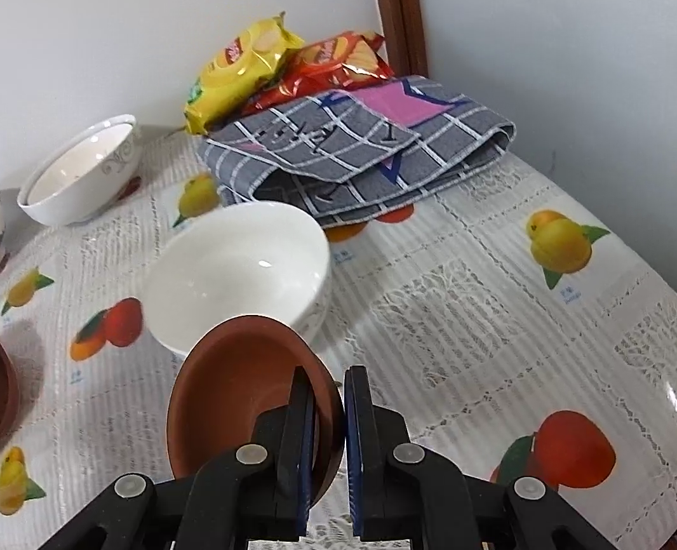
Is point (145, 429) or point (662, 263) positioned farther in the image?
point (662, 263)

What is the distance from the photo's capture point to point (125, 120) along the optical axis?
45.3 centimetres

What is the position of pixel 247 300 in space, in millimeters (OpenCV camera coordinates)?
(-64, 18, 269)

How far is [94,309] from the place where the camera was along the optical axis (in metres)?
0.312

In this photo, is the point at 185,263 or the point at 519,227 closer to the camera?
the point at 185,263

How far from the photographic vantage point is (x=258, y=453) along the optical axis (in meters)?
0.072

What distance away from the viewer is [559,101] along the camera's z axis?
384 millimetres

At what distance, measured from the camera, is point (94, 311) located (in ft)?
1.019

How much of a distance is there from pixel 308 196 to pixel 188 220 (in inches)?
5.47

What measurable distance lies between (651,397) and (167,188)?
1.596 feet

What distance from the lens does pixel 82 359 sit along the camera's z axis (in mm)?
276

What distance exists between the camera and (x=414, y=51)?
1.912 ft

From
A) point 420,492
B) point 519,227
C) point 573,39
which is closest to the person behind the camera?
point 420,492

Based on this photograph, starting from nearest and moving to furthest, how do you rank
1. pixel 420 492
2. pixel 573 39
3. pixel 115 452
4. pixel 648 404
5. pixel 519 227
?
pixel 420 492 → pixel 648 404 → pixel 115 452 → pixel 519 227 → pixel 573 39

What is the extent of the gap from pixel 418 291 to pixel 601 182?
30.9 centimetres

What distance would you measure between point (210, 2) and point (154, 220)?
350 mm

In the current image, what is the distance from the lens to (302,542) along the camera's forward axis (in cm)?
17.3

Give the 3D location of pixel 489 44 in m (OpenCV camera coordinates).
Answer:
(0.208, -0.315, 0.441)

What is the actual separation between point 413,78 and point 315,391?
16.22 inches

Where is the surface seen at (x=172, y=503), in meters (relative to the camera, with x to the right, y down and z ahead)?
(-0.031, 0.043, 0.060)

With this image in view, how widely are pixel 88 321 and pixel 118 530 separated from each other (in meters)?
0.322

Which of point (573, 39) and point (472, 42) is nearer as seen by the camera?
point (573, 39)

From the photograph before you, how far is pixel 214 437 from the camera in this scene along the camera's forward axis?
0.114 meters
